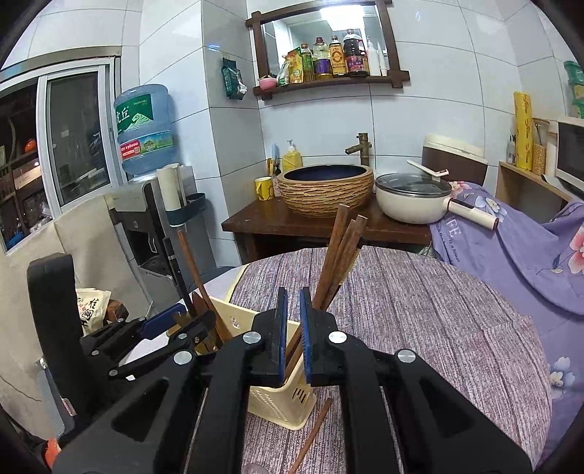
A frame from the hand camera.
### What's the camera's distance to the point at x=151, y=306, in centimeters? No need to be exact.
It's 106 cm away.

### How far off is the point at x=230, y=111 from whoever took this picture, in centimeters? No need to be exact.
Around 88 cm.

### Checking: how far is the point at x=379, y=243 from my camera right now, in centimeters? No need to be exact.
Looks like 71 cm.

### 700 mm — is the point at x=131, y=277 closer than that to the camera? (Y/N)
N

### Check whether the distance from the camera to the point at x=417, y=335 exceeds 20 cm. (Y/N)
Y

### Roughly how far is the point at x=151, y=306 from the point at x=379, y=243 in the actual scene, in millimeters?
The distance is about 1208 mm.

